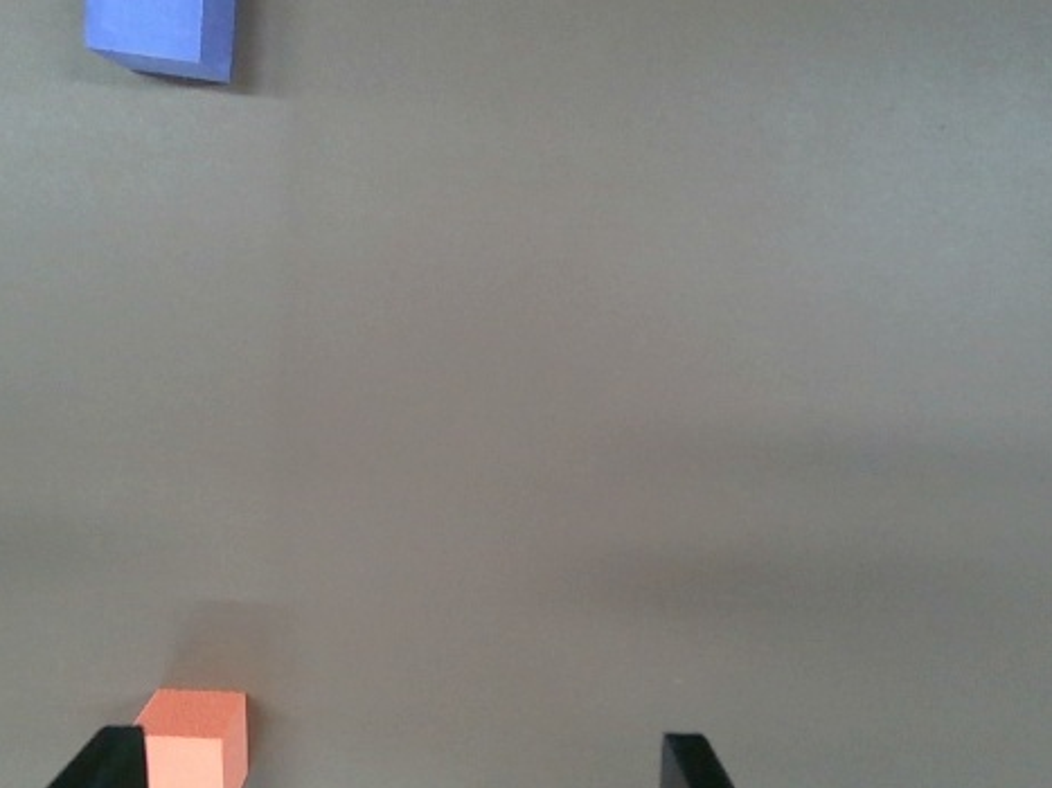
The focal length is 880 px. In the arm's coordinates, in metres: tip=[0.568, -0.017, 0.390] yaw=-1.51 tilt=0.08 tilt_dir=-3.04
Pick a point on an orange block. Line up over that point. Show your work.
Orange block: pixel (197, 730)
Spot straight below the gripper: (443, 404)
Offset right in the image ~ -0.159 m
Offset up in the image ~ -0.201 m
Image right, in the arm's axes = (cos(yaw), sin(yaw)) = (cos(-1.51), sin(-1.51)) = (0.061, -0.998)
Image up, in the arm's axes = (-sin(yaw), cos(yaw)) = (0.998, 0.061)
Move = offset right * image right + offset up * image up = -0.159 * (0.061, -0.998) + (-0.201) * (0.998, 0.061) = (-0.210, 0.146) m
Target = tip + move = (0.568, -0.017) + (-0.210, 0.146) = (0.358, 0.129) m
Length of the move = sqrt((-0.210)**2 + 0.146**2) = 0.256 m
Lined up already (within 0.02 m)? 0.256 >= 0.02, so no
